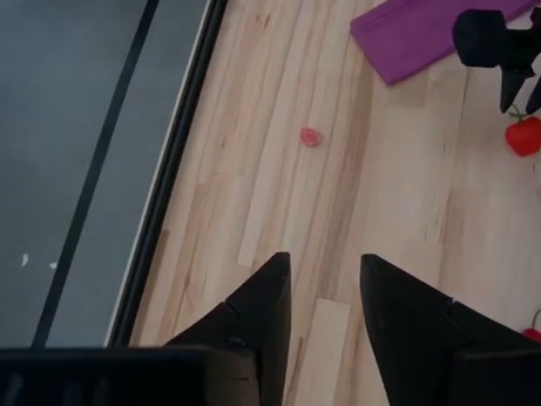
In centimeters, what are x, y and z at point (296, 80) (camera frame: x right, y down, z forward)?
(3.9, -18.1, 56.4)

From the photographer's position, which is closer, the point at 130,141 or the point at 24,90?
the point at 130,141

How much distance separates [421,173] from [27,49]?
2396 millimetres

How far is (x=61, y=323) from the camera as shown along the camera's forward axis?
5.233 ft

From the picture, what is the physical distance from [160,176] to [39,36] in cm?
209.8

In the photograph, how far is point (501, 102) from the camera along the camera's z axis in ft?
1.350

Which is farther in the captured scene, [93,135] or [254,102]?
[93,135]

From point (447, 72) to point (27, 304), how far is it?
1.849 metres

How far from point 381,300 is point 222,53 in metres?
0.607

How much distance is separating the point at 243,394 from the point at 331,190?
462 millimetres

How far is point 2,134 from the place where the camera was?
6.618ft

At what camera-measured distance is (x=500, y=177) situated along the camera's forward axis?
43.6 cm

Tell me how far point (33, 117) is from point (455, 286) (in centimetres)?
216.5

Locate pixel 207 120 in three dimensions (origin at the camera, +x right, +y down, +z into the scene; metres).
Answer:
(-0.097, -0.128, 0.596)

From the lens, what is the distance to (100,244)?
1638mm

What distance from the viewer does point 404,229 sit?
18.03 inches

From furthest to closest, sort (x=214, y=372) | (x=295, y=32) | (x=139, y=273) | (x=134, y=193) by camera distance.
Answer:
1. (x=134, y=193)
2. (x=295, y=32)
3. (x=139, y=273)
4. (x=214, y=372)

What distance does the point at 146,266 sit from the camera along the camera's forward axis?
1.814ft

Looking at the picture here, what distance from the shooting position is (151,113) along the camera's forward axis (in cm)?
174.2

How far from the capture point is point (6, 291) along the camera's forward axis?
1.732 m

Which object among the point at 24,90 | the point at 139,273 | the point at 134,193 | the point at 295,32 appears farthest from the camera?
the point at 24,90

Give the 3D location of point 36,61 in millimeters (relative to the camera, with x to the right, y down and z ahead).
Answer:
(-1244, -755, 2094)

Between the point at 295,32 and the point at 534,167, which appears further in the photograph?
the point at 295,32
